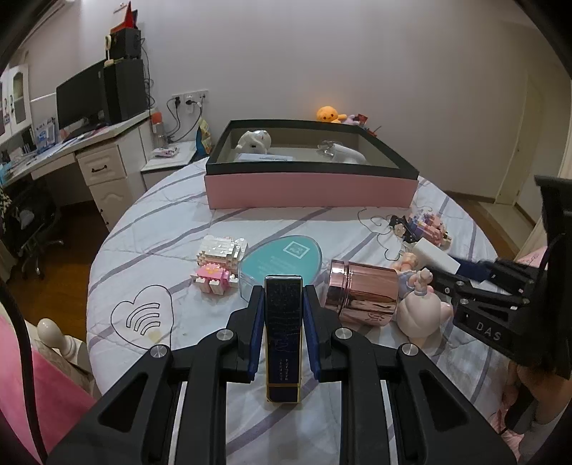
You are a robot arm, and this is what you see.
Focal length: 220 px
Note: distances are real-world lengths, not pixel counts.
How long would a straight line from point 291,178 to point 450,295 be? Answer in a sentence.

Point 450,295 lies at a distance from point 291,178 of about 19.7 centimetres.

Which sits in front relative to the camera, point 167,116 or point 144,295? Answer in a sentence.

Weighing point 167,116 against point 144,295 for camera distance, the nearer is point 144,295.

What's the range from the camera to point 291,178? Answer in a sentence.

The distance from the camera to point 291,178 is 24.0 centimetres.

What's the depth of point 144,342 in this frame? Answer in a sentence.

The distance between the lens and point 144,342 is 12.7 centimetres.

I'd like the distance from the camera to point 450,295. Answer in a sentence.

The distance between the camera and point 450,295 comes out to 12.8 centimetres.

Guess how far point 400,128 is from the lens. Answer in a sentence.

Looking through the camera, point 400,128 is about 134.9 centimetres away.

